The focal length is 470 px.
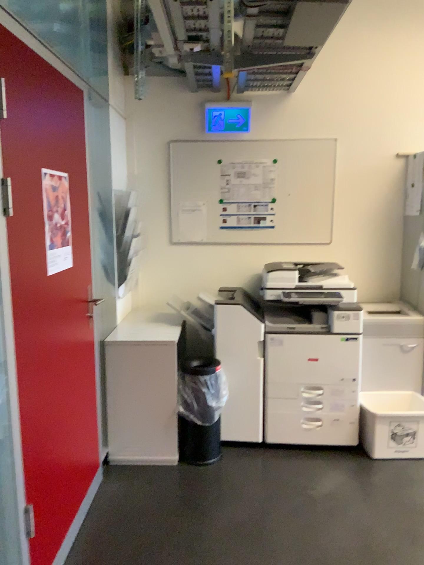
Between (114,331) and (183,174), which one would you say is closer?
(114,331)

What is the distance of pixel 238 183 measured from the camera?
3.43 meters

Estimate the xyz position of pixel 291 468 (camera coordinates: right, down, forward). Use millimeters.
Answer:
(478, 1141, 2793)

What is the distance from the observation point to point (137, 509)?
241 centimetres

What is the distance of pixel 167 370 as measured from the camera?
9.01ft

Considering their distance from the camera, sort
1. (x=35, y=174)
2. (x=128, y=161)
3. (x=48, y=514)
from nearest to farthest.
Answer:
(x=35, y=174)
(x=48, y=514)
(x=128, y=161)

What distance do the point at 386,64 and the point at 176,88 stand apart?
4.87 feet

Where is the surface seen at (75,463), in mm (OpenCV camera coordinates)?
(-644, 886, 2221)

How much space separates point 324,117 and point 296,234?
856mm

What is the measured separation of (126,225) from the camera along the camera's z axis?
3082 millimetres

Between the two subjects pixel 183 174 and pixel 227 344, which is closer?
pixel 227 344

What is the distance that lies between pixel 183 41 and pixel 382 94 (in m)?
1.69

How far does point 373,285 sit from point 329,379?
3.16 feet

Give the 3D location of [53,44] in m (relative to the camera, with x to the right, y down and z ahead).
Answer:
(-0.96, -1.41, 2.84)

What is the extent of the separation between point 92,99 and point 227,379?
1843 millimetres

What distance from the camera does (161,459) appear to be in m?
2.80

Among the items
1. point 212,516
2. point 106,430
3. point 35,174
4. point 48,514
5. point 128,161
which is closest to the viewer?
point 35,174

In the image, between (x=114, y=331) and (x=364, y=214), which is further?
(x=364, y=214)

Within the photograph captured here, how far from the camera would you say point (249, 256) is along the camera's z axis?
3.52 metres

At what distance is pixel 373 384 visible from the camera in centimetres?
312

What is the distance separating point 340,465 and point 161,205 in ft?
6.98

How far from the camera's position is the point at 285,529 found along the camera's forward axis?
7.41 feet

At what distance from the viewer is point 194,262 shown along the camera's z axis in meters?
3.54
